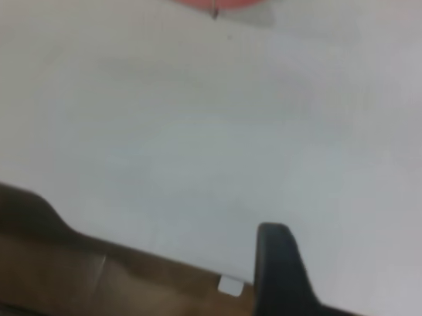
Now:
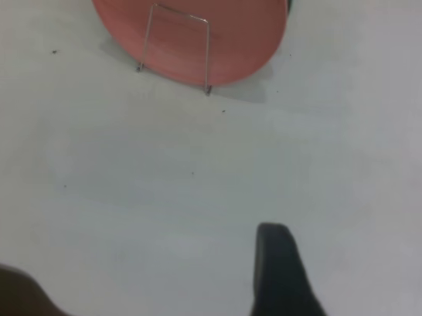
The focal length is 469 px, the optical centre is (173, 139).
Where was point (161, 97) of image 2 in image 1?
[166, 21]
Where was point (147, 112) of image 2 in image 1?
[151, 38]
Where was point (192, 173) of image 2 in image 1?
[195, 103]
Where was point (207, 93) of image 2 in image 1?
[214, 17]
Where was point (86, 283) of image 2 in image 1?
[93, 207]
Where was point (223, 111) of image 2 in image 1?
[229, 37]
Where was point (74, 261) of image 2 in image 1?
[81, 187]
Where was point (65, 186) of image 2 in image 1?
[71, 115]
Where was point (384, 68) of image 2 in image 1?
out of view
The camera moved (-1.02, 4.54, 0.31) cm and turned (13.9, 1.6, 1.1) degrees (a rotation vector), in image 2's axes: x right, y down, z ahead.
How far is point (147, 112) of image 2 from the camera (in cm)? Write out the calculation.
Match in image 1: (151, 38)
Lens distortion: small
Corrected for the turn = (151, 38) rotated by (-13.9, -1.6, -1.1) degrees = (138, 154)
Parallax in y = 154 - 112 = 42 px
Pixels from centre = 154 - 139 = 15 px
Depth = (focal length * move down - pixels from centre * move ahead) / parallax = (469 * 4.54 - 15 * 0.31) / 42 = (2129.26 - 4.65) / 42 = 2124.61 / 42 = 50.6 cm
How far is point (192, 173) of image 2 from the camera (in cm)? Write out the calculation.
Match in image 1: (195, 103)
Lens distortion: small
Corrected for the turn = (195, 103) rotated by (-13.9, -1.6, -1.1) degrees = (182, 217)
Parallax in y = 217 - 173 = 44 px
Pixels from centre = 217 - 139 = 78 px
Depth = (focal length * move down - pixels from centre * move ahead) / parallax = (469 * 4.54 - 78 * 0.31) / 44 = (2129.26 - 24.18) / 44 = 2105.08 / 44 = 47.8 cm
